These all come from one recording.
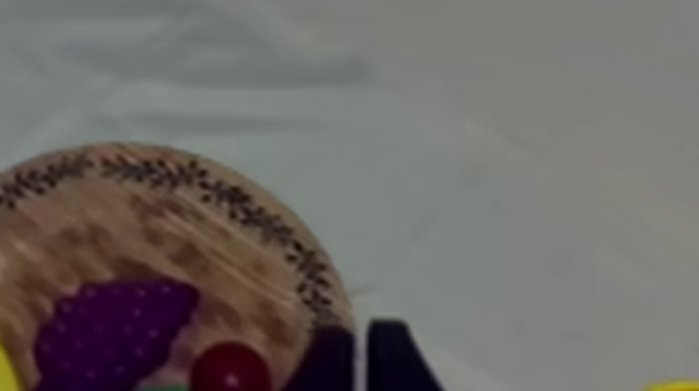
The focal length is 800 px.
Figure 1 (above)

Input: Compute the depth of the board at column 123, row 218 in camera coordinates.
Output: The board at column 123, row 218 sits 52.4 cm from the camera.
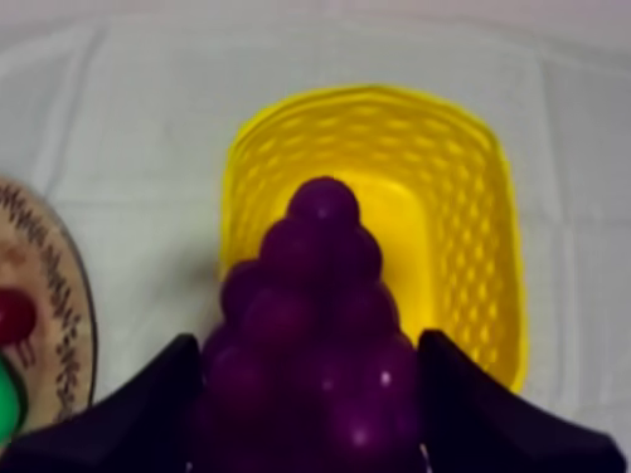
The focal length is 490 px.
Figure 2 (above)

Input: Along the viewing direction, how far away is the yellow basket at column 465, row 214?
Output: From where the picture was taken, the yellow basket at column 465, row 214 is about 34.5 cm away.
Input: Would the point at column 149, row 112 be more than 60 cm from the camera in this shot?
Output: nope
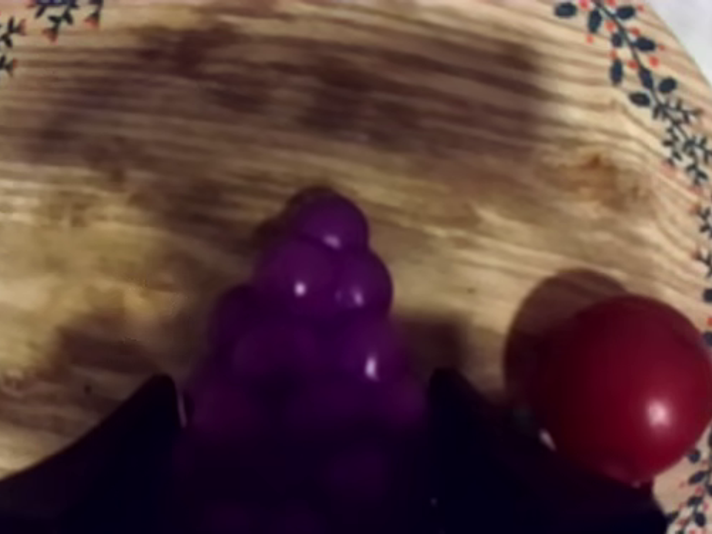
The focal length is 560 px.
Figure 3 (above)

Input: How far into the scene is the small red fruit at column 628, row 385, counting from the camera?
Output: The z-distance from the camera to the small red fruit at column 628, row 385 is 10.9 cm.
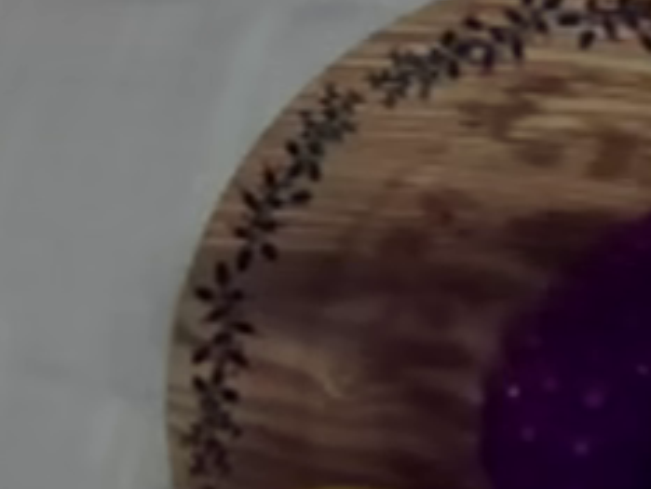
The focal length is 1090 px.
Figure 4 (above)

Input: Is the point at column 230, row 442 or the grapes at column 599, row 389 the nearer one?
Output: Checking the point at column 230, row 442 against the grapes at column 599, row 389, the one with less depth is the grapes at column 599, row 389.
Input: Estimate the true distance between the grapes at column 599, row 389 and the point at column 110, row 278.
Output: The direct distance between the grapes at column 599, row 389 and the point at column 110, row 278 works out to 20.0 cm.
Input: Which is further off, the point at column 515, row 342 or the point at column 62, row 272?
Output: Of the two, the point at column 515, row 342 and the point at column 62, row 272, the farther is the point at column 62, row 272.
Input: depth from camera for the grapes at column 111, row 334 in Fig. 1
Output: The camera is separated from the grapes at column 111, row 334 in Fig. 1 by 43.1 cm.
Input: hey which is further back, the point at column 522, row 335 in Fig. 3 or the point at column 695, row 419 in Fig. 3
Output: Given the point at column 522, row 335 in Fig. 3 and the point at column 695, row 419 in Fig. 3, the farther one from the lens is the point at column 522, row 335 in Fig. 3.
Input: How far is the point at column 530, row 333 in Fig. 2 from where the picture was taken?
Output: The depth of the point at column 530, row 333 in Fig. 2 is 37.2 cm.
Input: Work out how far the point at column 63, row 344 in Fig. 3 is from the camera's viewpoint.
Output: The point at column 63, row 344 in Fig. 3 appears at a camera distance of 13.8 cm.
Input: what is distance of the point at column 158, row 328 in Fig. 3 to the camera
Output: The point at column 158, row 328 in Fig. 3 appears at a camera distance of 14.1 cm.
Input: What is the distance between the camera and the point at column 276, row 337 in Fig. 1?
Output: The distance between the lens and the point at column 276, row 337 in Fig. 1 is 49.3 cm.
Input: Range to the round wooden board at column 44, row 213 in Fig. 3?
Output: From the lens, the round wooden board at column 44, row 213 in Fig. 3 is about 13.5 cm away.
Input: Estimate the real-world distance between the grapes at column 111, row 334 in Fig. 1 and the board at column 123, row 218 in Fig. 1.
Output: In the real scene, the grapes at column 111, row 334 in Fig. 1 and the board at column 123, row 218 in Fig. 1 are separated by 11.4 cm, point to point.
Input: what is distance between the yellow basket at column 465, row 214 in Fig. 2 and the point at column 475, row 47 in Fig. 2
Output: Taking depth into account, the yellow basket at column 465, row 214 in Fig. 2 and the point at column 475, row 47 in Fig. 2 are 20.1 cm apart.
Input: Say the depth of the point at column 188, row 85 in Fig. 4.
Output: The point at column 188, row 85 in Fig. 4 has a depth from the camera of 42.9 cm.
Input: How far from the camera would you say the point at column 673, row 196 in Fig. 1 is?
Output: Measured from the camera, the point at column 673, row 196 in Fig. 1 is 56.8 cm away.
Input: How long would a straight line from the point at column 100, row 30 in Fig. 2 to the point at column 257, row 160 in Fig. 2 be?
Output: Taking depth into account, the point at column 100, row 30 in Fig. 2 and the point at column 257, row 160 in Fig. 2 are 25.0 cm apart.
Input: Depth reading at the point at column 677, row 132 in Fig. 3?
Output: Along the camera's viewing axis, the point at column 677, row 132 in Fig. 3 is 14.0 cm out.
